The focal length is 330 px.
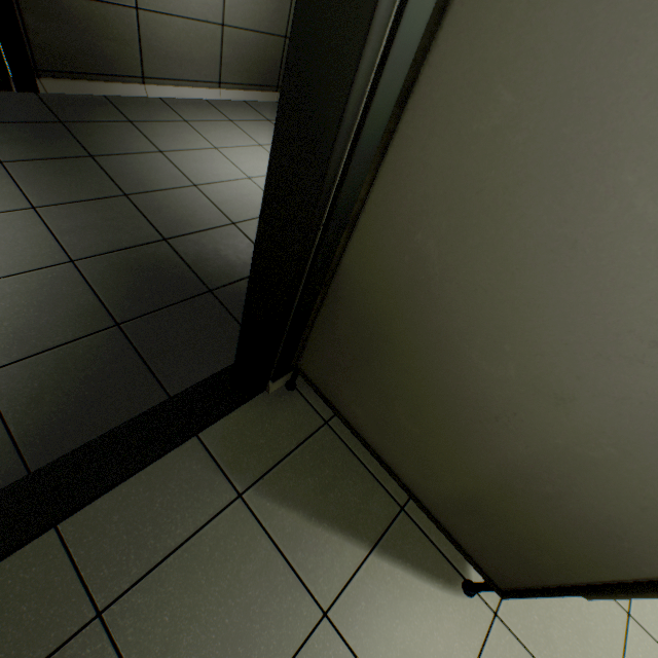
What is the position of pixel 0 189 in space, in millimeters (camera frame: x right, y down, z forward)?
(-1902, -807, 1905)

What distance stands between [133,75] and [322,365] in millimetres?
3463

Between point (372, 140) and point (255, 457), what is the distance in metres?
1.25

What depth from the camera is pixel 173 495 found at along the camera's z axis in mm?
1231

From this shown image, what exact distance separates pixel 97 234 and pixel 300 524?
6.27ft

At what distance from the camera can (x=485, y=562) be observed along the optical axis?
1.18 meters

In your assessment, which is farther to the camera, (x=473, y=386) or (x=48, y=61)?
(x=48, y=61)

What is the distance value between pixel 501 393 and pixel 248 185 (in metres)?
2.58

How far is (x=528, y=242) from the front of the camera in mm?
682

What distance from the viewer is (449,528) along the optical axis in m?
1.24

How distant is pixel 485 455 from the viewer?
0.98 meters

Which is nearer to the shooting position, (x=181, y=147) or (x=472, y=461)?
(x=472, y=461)

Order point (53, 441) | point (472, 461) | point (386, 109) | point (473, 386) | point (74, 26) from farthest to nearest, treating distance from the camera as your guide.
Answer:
point (74, 26)
point (53, 441)
point (472, 461)
point (473, 386)
point (386, 109)

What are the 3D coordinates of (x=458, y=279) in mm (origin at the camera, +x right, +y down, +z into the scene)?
(321, -124, 819)

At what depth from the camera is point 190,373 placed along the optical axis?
1.55m

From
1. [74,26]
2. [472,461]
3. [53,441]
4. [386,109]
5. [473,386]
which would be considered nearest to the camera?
[386,109]

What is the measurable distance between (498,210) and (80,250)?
6.75 feet

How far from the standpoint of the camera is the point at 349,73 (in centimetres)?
65

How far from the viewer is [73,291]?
1.64m

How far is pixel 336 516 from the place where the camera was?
1.36 metres

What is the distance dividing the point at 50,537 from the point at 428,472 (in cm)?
127

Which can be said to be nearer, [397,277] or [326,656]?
[397,277]

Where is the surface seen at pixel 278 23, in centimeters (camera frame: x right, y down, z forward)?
(-55, -332, 358)
